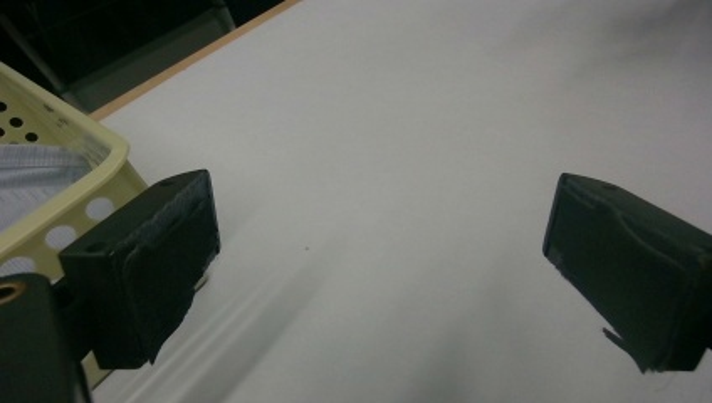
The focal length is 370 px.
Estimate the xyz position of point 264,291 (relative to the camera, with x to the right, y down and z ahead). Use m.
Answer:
(-0.045, 0.044, 0.177)

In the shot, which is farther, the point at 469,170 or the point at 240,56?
the point at 240,56

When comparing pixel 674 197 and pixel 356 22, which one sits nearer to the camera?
pixel 674 197

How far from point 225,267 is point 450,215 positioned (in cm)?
12.1

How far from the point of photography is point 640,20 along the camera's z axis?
10.74 inches

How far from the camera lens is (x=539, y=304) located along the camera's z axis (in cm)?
14.4

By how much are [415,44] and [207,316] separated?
281mm

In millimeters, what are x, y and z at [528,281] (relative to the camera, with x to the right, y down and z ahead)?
(72, 33, 152)

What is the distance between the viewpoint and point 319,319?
161 mm

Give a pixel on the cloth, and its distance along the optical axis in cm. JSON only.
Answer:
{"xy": [34, 173], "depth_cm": 21.2}

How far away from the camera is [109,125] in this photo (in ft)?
1.171

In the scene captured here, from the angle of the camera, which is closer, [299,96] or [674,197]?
[674,197]

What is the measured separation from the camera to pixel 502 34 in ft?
1.006

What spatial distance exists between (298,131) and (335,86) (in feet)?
0.210

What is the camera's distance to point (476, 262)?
163mm

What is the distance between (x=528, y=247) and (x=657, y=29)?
22.3 cm

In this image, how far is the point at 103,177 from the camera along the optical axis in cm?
12.7

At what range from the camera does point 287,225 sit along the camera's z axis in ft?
0.675
